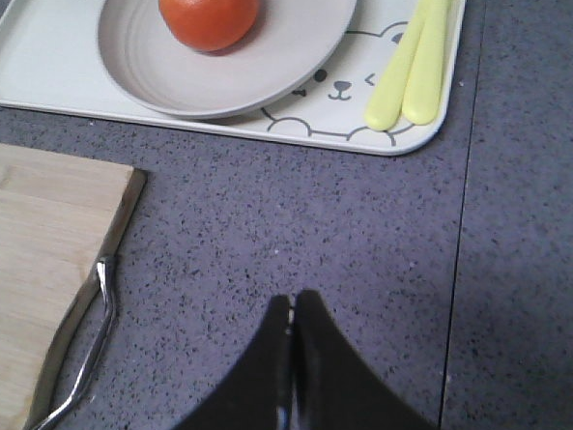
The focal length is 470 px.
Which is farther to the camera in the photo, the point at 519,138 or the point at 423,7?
the point at 423,7

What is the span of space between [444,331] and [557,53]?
19.9 centimetres

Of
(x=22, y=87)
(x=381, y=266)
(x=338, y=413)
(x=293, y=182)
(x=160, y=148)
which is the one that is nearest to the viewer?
(x=338, y=413)

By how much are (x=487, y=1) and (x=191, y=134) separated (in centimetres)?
23.2

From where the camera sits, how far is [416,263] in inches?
10.91

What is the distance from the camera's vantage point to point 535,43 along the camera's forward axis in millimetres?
316

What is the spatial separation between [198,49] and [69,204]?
152 mm

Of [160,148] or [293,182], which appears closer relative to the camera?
[293,182]

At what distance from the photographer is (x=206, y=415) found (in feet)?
0.225

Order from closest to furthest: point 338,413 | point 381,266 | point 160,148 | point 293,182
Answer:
point 338,413 → point 381,266 → point 293,182 → point 160,148

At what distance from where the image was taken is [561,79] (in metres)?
0.302

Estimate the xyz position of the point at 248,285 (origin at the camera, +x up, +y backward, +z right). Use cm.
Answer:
(-4.3, -29.3, -2.3)

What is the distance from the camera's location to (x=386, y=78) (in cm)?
31.8

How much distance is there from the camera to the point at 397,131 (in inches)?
12.06

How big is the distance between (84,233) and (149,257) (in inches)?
1.74

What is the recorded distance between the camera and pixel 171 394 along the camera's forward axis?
10.95 inches

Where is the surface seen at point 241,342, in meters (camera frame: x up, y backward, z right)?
(-0.074, -0.281, -0.026)

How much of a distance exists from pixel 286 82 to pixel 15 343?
0.794ft

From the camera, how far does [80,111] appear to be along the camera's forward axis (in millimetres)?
359

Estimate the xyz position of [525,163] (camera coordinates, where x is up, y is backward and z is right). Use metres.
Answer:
(0.031, -0.287, 0.144)

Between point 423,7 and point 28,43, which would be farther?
point 28,43

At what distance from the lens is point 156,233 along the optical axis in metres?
0.320

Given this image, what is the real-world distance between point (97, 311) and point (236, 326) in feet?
0.303
